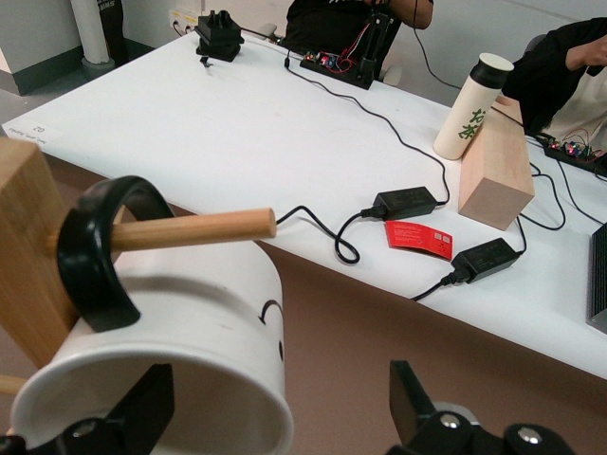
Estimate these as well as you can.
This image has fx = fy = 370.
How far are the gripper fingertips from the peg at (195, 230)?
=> 0.083 m
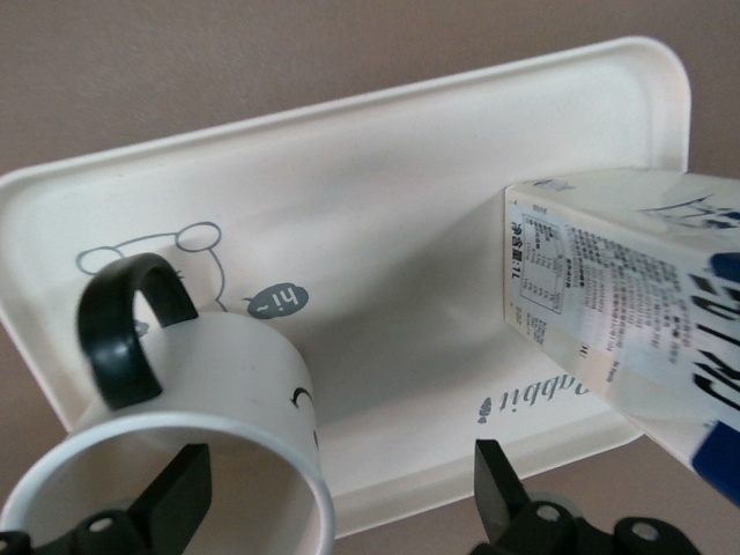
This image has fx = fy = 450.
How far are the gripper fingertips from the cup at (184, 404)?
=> 0.063 m
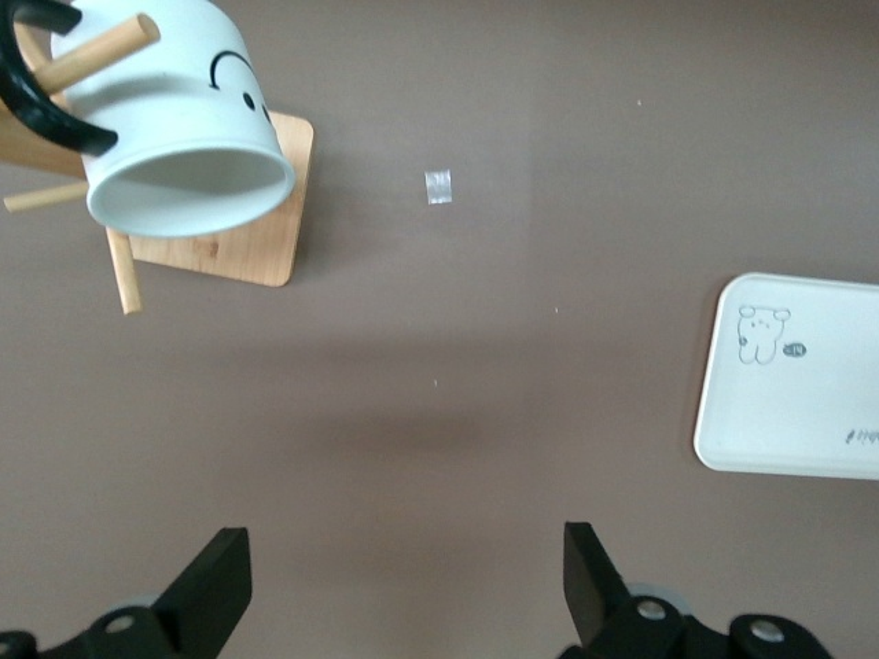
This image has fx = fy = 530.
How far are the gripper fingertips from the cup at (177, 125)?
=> 0.193 m
